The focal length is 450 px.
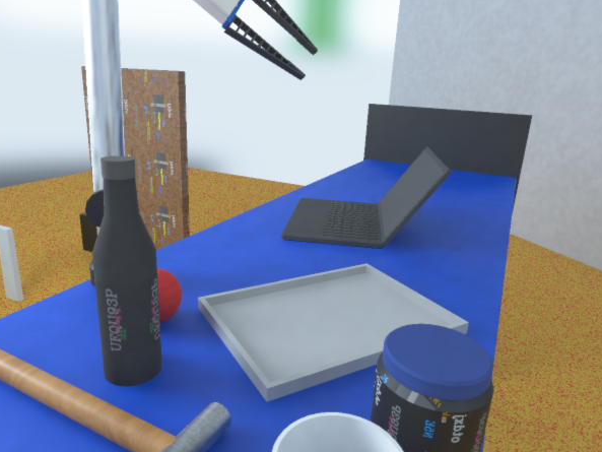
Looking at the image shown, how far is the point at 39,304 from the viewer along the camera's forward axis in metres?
0.615

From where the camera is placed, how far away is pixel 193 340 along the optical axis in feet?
1.806

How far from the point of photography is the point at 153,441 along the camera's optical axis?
0.368 m

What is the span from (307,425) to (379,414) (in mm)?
58

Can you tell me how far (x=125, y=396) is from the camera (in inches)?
17.74

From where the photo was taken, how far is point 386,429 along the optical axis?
325 millimetres

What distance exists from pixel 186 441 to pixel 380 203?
0.856 metres

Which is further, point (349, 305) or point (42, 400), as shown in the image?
point (349, 305)

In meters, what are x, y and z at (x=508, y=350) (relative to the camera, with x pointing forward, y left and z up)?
(2.236, -1.022, -0.617)

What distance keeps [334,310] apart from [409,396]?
12.99 inches

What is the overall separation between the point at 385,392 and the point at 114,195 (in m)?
0.291

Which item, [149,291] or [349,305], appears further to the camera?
[349,305]

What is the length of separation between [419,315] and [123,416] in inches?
15.91

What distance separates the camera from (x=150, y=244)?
1.467 feet

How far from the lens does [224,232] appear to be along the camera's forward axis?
93.3 cm

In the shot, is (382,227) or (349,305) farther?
(382,227)

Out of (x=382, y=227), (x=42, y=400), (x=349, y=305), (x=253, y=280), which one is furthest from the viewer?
(x=382, y=227)

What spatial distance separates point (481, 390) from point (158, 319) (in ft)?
1.054

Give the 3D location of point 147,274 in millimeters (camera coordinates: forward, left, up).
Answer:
(443, 151, -48)

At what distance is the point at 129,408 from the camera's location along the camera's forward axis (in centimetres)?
43.5

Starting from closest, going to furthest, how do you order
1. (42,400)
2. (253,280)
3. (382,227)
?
(42,400) < (253,280) < (382,227)

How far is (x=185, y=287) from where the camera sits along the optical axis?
2.242 feet

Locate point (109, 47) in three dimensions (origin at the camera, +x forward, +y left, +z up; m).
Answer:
(0.575, 0.246, 0.228)
